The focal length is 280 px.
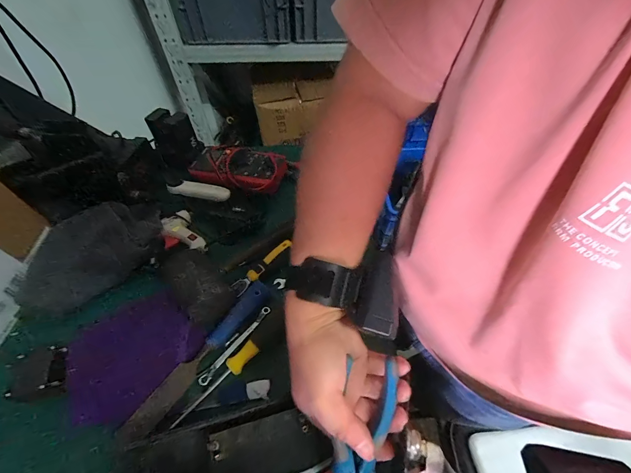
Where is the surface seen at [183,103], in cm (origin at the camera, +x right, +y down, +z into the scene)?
(-62.1, -62.2, 131.4)

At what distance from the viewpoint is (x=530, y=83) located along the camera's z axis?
14.4 cm

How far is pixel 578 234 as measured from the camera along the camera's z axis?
5.71 inches

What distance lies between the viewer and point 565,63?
0.432 ft

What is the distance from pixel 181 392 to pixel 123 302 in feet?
0.537

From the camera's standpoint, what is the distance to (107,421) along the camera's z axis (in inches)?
12.70

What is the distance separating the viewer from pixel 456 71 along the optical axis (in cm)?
17.4

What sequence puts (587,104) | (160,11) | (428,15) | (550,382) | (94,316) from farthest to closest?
(160,11)
(94,316)
(550,382)
(428,15)
(587,104)

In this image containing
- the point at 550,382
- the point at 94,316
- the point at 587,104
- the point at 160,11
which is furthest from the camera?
the point at 160,11

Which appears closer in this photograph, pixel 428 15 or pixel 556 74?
pixel 556 74

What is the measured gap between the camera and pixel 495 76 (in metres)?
0.151

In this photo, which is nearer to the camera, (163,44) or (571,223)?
(571,223)

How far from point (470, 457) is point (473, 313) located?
0.555 m

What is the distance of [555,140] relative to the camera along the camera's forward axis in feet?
0.485

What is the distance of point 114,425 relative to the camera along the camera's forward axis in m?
0.321

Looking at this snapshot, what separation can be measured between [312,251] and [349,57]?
6.39 inches

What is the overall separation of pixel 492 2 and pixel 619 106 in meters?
0.080

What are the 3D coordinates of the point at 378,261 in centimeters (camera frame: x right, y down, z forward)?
(5.4, 2.1, 24.7)

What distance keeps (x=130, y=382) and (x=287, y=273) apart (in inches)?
9.42

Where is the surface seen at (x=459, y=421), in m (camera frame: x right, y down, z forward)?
(0.301, 0.388, 0.606)

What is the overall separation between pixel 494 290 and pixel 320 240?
0.141 metres

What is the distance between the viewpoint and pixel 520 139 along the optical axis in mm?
159

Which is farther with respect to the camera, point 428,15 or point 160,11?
point 160,11
